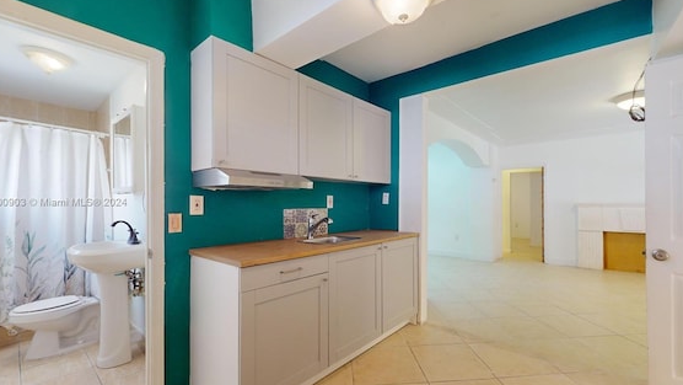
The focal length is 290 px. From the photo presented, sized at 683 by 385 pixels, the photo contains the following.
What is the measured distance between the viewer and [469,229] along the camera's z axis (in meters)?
5.86

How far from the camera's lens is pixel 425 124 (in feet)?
9.24

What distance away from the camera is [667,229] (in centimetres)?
145

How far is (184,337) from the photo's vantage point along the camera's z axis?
71.8 inches

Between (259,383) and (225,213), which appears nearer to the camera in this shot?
(259,383)

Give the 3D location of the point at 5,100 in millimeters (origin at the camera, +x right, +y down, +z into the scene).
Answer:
(-3165, -863, 3046)

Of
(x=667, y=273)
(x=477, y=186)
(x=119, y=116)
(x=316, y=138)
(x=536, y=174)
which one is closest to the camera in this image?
(x=667, y=273)

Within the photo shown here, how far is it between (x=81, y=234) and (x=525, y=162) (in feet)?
22.9

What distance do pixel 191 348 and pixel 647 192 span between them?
285 centimetres

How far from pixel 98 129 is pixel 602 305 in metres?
6.00

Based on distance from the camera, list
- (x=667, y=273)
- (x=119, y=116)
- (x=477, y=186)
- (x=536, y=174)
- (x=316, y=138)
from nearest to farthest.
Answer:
1. (x=667, y=273)
2. (x=316, y=138)
3. (x=119, y=116)
4. (x=477, y=186)
5. (x=536, y=174)

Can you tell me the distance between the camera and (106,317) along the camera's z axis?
223 cm

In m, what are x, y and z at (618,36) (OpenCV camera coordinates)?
(1.79, -1.00, 1.77)

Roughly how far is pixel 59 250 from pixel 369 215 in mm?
2952

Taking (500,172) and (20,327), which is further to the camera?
(500,172)

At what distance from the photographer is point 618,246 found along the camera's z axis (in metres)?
4.72

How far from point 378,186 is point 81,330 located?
9.69 feet

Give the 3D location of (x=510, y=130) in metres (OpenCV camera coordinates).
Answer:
(2.98, -1.07, 4.90)

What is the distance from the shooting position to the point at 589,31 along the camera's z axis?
188cm

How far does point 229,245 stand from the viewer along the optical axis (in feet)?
6.62

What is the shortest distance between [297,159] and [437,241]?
5.12m

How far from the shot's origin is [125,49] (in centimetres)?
169
